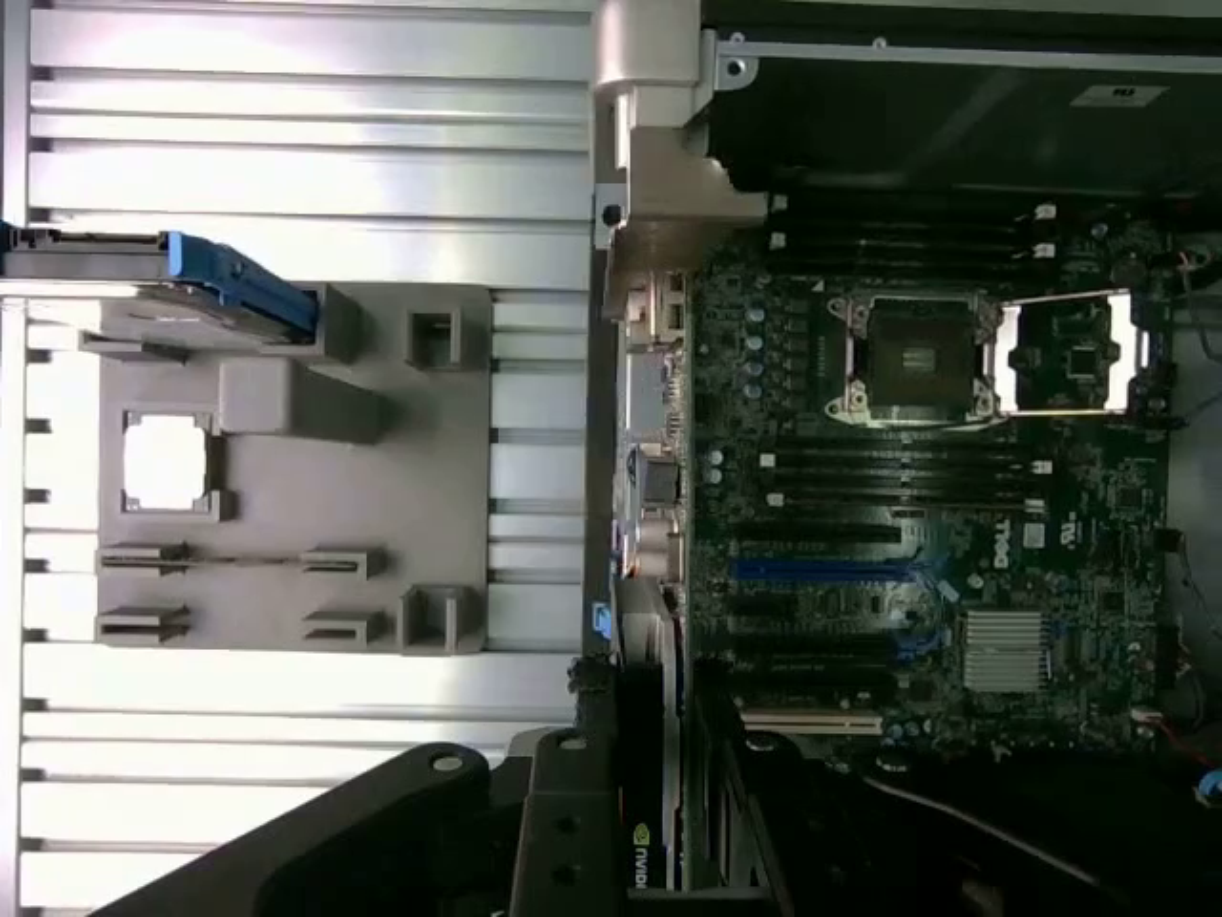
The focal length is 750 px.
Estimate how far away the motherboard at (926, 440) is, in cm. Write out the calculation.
Real size ≈ 29.1 cm
Edges: (924, 219), (929, 748)
Apparent size = sqrt((929 - 924)^2 + (748 - 219)^2) = 529 px
Depth = focal length * real size / apparent size = 750 * 29.1 / 529 = 41.3 cm
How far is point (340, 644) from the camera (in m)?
0.404
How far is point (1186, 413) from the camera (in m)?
0.420
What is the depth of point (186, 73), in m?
0.429
